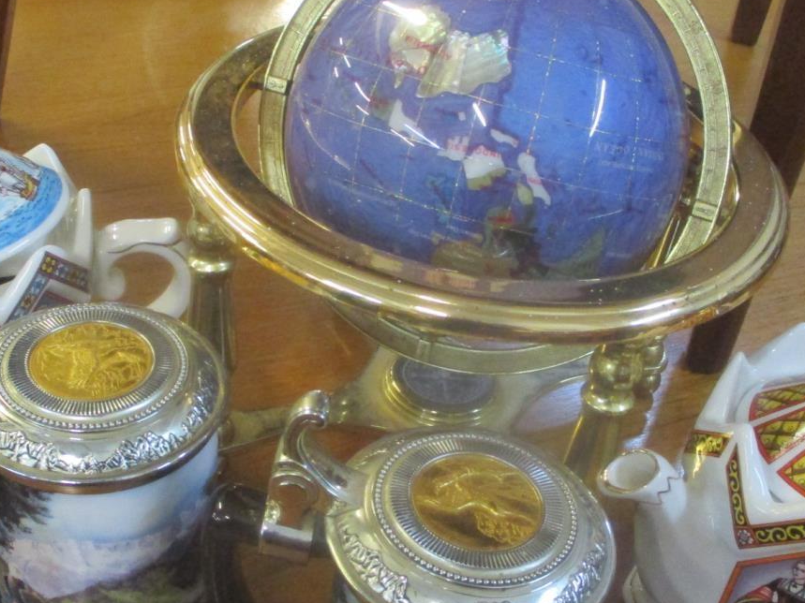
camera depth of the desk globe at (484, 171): 0.757 meters
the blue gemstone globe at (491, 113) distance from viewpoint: 0.750 meters
